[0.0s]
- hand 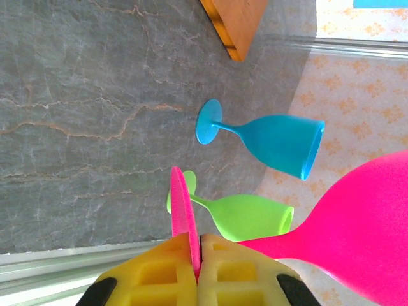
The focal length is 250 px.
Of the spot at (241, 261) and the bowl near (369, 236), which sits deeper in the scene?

the bowl near (369, 236)

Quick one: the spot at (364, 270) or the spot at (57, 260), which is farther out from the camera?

the spot at (57, 260)

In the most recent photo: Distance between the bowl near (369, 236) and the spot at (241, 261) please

~62 millimetres

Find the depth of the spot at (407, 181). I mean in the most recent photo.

~97 millimetres

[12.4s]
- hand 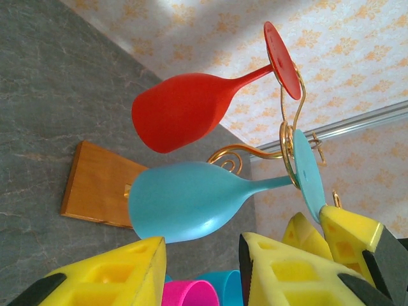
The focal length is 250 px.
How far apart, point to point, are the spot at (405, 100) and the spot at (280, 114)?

~372 millimetres

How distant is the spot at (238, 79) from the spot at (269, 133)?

~725 millimetres

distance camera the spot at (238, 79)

~250 millimetres

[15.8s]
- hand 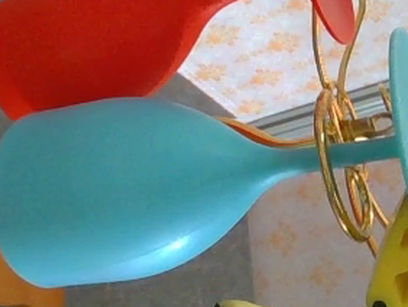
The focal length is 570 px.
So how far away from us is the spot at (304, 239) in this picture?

~976 millimetres

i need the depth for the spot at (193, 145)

~212 millimetres

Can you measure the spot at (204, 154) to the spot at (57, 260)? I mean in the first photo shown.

~260 millimetres

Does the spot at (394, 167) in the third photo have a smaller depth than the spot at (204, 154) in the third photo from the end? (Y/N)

N

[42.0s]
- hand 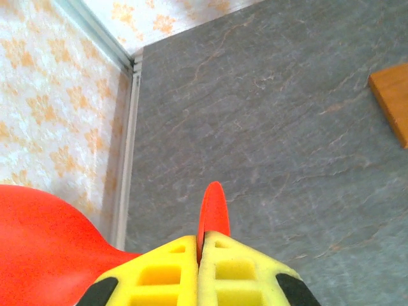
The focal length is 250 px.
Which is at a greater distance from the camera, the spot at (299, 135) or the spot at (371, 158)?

the spot at (299, 135)

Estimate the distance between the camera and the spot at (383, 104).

~350 millimetres

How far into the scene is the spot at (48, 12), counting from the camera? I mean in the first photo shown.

~177 millimetres

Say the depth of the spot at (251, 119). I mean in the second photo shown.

~854 millimetres

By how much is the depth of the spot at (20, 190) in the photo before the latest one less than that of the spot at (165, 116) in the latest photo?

295 millimetres

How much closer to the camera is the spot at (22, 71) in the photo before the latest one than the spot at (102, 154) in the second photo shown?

153 millimetres

